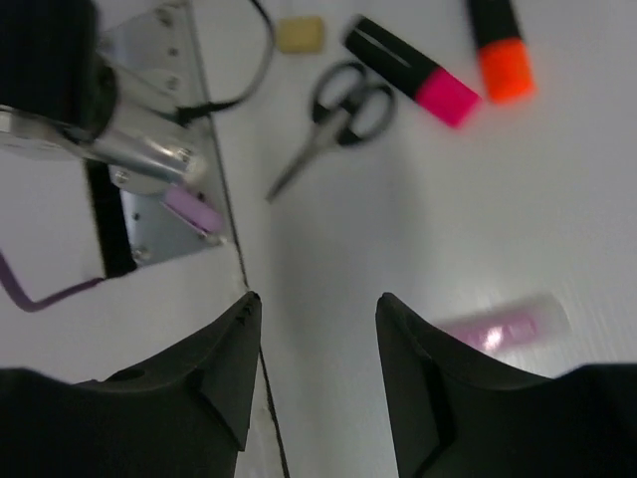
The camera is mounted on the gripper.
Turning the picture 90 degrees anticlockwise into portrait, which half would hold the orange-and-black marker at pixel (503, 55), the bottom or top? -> Top.
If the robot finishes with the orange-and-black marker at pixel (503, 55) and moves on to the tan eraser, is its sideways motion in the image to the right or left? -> Left.
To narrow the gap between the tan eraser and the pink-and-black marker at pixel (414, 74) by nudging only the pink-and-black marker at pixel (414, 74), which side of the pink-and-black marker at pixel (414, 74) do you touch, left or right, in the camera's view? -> Right.
